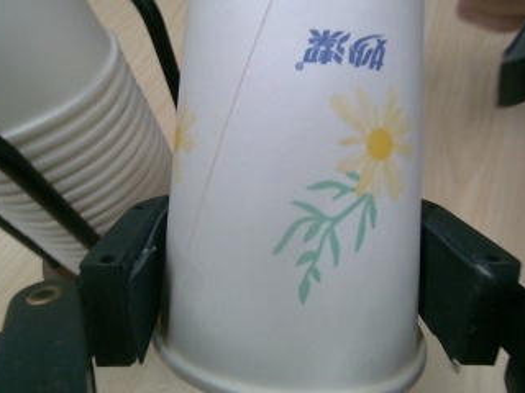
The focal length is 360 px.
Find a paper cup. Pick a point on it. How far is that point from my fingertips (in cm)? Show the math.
Where the fingertips would meet: at (278, 220), depth: about 11.4 cm
Paper cup: at (289, 320), depth: about 6.0 cm
Forward = object depth - fingertip depth = 6.0 - 11.4 = -5.4 cm
Right of the fingertips: about -0.3 cm
Down from the fingertips: about 1.3 cm
Total distance = sqrt(forward^2 + right^2 + down^2) = sqrt((-5.4)^2 + (-0.3)^2 + 1.3^2) = 5.6 cm
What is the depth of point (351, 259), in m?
0.060
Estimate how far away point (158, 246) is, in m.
0.076
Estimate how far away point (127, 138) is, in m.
0.126
